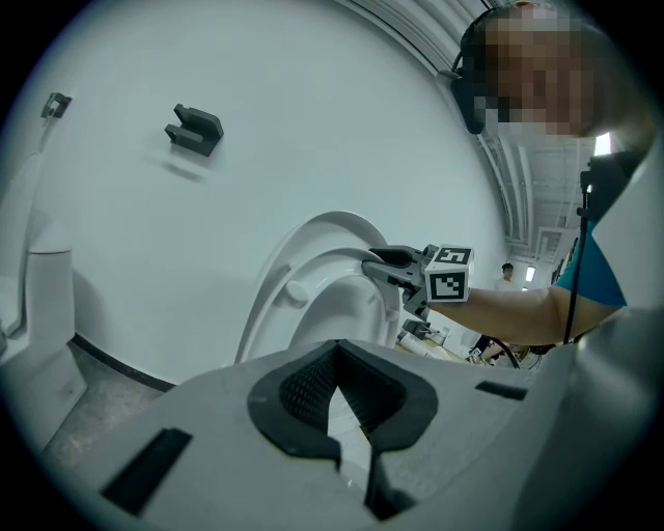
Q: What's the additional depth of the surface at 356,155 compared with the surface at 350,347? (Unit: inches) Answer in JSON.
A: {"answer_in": 18.4}
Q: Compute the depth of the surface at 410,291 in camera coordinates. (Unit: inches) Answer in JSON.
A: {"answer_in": 10.9}
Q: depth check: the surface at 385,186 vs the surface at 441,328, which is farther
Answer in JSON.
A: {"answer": "surface at 441,328"}
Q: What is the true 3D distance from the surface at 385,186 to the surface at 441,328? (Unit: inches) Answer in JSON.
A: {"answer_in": 35.1}
